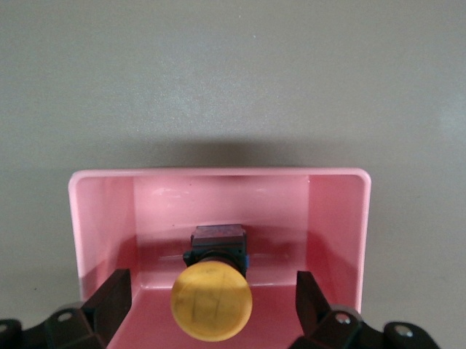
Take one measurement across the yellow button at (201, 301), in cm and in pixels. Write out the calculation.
Real size ≈ 3.6 cm
Edge pixels: (171, 301), (251, 301)
Apparent size = 251 − 171 = 80 px
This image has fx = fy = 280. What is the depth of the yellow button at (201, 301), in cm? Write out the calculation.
Depth = focal length × real size / apparent size = 280 × 3.6 / 80 = 12.6 cm
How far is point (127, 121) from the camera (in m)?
0.197
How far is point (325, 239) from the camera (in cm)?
19.2
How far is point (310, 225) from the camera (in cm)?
21.2
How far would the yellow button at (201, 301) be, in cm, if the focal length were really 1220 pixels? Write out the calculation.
Depth = focal length × real size / apparent size = 1220 × 3.6 / 80 = 54.9 cm
